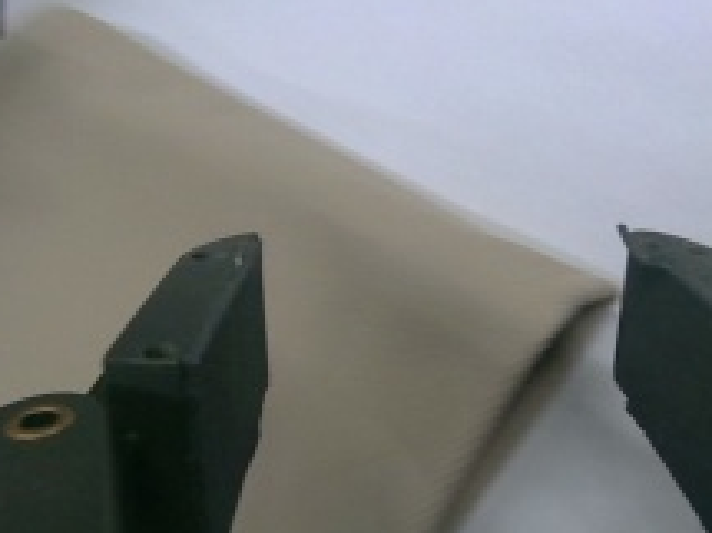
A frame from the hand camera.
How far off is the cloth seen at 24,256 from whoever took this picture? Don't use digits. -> one hundred eighty-three millimetres
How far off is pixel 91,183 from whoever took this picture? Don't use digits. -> one hundred eighty-eight millimetres
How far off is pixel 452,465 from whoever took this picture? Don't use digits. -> one hundred twenty-four millimetres
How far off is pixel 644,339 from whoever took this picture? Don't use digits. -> ninety-two millimetres
